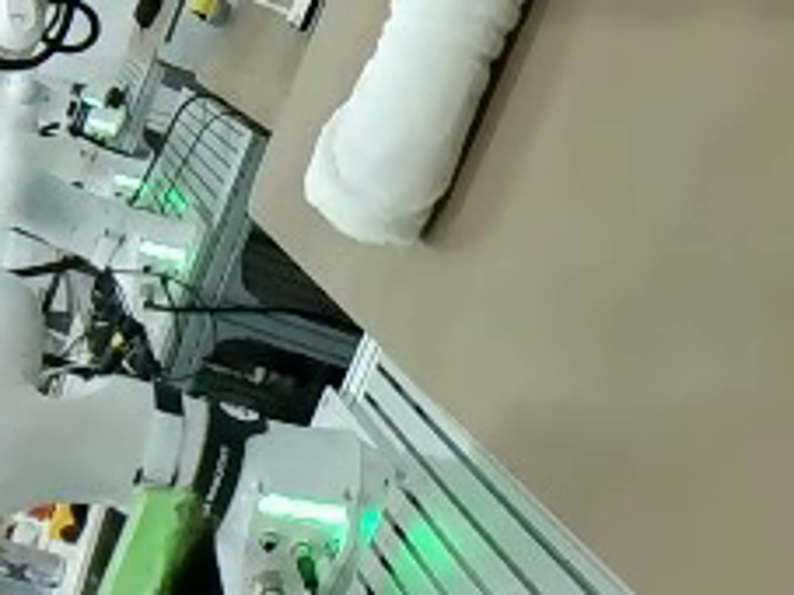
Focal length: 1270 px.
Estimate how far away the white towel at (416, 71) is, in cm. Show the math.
True span ≈ 7.2 cm
Edges: (371, 52), (480, 99)
Span in pixels = √((480 - 371)² + (99 - 52)²) = 119 px
Depth = focal length · true span / span in pixels = 1270 · 7.2 / 119 = 76.8 cm
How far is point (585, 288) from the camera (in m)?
0.581
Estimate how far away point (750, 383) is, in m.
0.455
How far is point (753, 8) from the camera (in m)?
0.546
